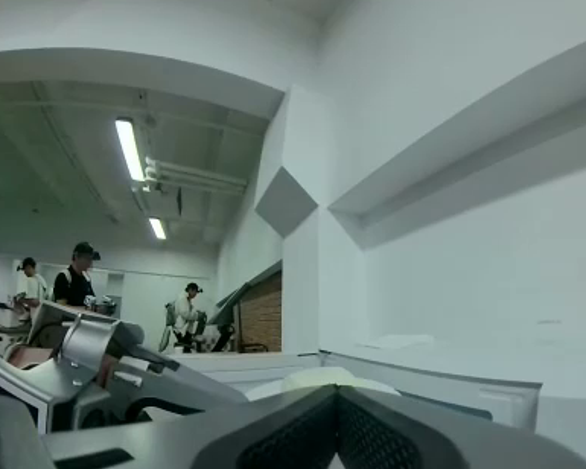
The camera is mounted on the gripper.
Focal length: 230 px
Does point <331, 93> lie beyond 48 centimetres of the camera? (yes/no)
yes
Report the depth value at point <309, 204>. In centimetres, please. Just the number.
91.8
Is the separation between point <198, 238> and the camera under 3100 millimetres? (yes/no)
no
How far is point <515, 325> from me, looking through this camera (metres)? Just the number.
0.316
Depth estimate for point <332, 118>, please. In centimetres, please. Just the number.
98.6
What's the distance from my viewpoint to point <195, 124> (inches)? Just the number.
105.9
